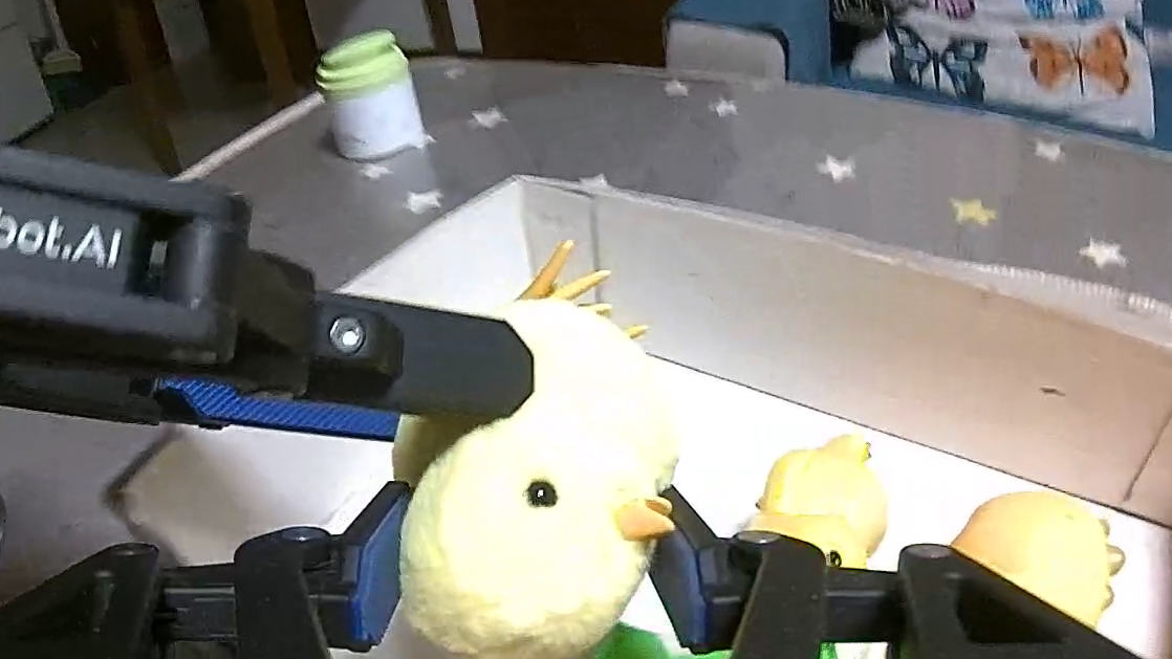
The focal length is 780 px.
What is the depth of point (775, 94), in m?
0.50
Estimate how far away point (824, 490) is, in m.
0.18
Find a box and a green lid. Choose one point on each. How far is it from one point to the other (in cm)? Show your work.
Box: pixel (985, 382), depth ≈ 20.4 cm
Green lid: pixel (362, 66), depth ≈ 49.0 cm
Offset across the image ≈ 30.7 cm
Depth offset = 49.0 - 20.4 = 28.6 cm
Distance = √(offset across the image² + depth offset²) = √(30.7² + 28.6²) = 42.0 cm
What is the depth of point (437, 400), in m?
0.12
